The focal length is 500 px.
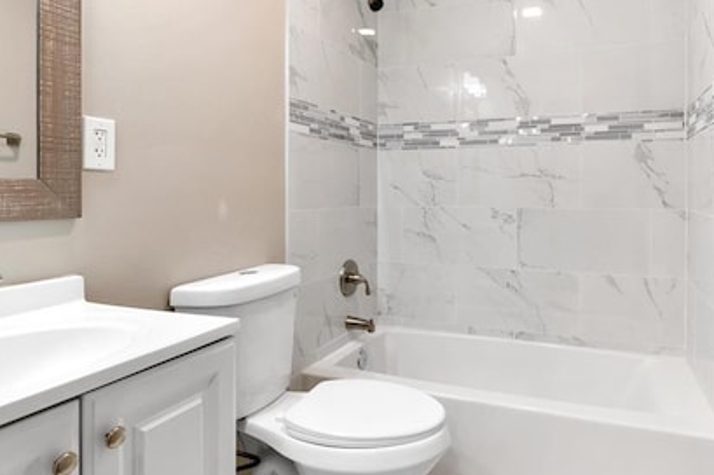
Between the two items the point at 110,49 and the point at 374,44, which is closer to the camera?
the point at 110,49

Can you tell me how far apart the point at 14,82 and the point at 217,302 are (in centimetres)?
68

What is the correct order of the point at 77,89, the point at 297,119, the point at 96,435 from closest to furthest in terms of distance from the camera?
the point at 96,435
the point at 77,89
the point at 297,119

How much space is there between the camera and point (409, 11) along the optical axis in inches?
96.4

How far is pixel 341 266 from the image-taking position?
2.31 metres

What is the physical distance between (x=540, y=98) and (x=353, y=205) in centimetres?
101

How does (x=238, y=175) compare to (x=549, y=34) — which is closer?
(x=238, y=175)

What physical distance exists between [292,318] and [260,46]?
0.94 metres

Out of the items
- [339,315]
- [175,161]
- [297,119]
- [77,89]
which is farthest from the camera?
[339,315]

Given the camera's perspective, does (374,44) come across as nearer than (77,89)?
No

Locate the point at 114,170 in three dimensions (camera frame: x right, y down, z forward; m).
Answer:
(-0.59, -0.17, 1.31)

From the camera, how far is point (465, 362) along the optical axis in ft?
7.98

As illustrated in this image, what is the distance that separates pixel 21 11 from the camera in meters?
1.11

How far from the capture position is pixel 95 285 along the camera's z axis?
130 centimetres

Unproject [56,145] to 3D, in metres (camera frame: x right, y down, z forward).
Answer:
(-0.66, -0.21, 1.19)

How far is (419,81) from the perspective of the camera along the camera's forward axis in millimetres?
2456

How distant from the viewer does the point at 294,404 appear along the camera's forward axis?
5.15 feet

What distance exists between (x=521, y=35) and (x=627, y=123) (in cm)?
63

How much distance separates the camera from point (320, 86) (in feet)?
6.87

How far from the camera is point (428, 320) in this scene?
2.55 meters

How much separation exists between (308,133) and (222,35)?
0.53 m

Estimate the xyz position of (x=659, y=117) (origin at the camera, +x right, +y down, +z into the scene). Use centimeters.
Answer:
(129, -51, 196)

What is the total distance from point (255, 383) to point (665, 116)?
1.89 meters
